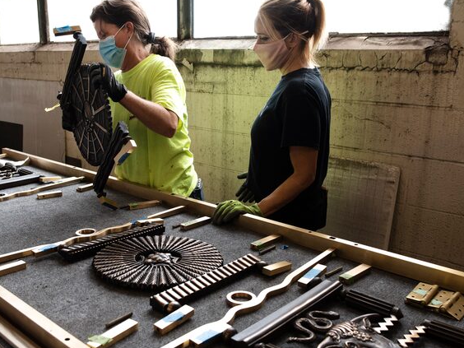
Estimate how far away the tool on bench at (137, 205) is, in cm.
187.2
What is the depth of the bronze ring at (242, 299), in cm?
116.2
